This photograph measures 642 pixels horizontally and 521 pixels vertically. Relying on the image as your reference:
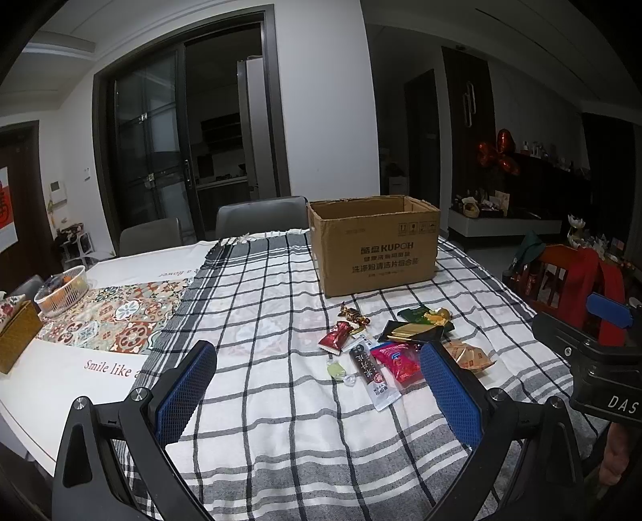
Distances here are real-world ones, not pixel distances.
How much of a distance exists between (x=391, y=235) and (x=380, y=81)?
12.610 ft

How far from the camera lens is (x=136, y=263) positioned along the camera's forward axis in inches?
29.82

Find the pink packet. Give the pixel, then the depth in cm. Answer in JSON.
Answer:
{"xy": [395, 359], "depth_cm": 28.1}

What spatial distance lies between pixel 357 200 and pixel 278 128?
3.803ft

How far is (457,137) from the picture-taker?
6.711 feet

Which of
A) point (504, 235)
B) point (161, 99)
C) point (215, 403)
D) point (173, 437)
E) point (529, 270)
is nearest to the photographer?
point (173, 437)

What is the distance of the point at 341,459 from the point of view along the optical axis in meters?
0.193

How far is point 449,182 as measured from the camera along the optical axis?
93.11 inches

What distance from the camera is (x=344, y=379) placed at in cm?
28.5

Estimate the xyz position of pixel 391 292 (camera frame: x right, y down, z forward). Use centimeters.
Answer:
(14.2, 3.8, 46.1)

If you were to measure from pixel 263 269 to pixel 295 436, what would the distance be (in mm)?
434

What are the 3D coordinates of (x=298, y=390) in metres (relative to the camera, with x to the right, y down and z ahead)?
(-0.024, 0.146, 0.280)

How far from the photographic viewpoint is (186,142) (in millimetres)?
1382

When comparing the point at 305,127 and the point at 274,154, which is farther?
the point at 274,154

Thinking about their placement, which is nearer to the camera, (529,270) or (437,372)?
(437,372)

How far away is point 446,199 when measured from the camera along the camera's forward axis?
8.226 feet

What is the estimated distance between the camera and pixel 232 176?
11.013 ft

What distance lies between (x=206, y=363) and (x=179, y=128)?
186.8 centimetres
